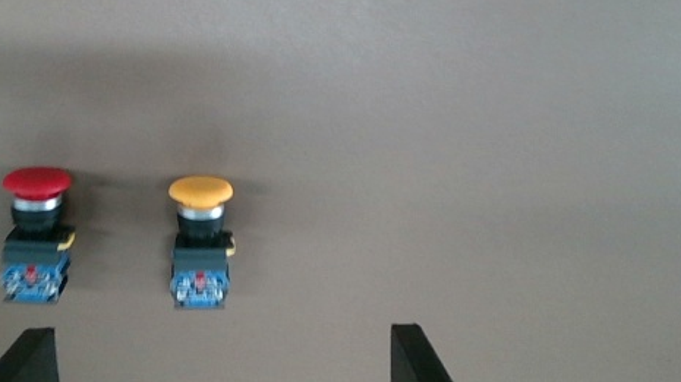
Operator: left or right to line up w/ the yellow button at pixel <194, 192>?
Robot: left
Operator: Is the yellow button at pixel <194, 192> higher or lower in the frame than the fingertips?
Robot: higher
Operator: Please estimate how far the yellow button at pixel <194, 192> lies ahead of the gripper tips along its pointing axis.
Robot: approximately 18.8 centimetres
